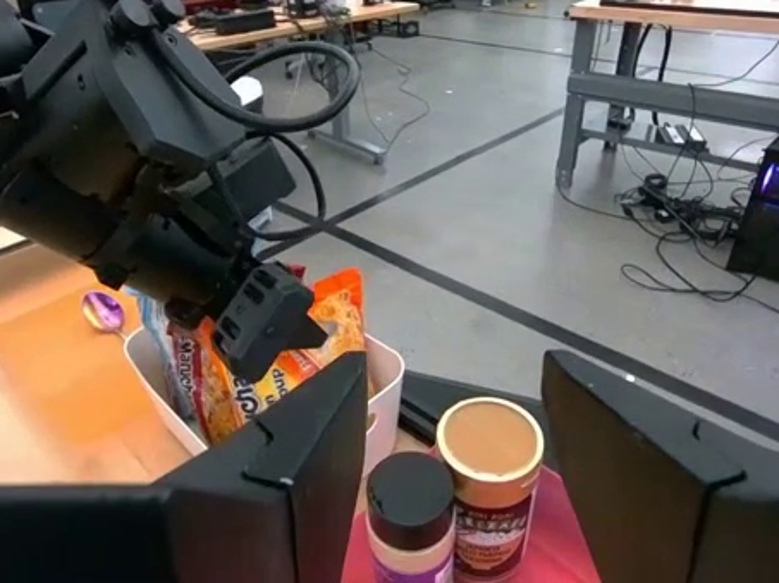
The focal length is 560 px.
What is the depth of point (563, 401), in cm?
9.5
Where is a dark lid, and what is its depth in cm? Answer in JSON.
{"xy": [410, 485], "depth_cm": 28.0}
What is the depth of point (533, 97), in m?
4.09
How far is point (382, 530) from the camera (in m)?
0.27
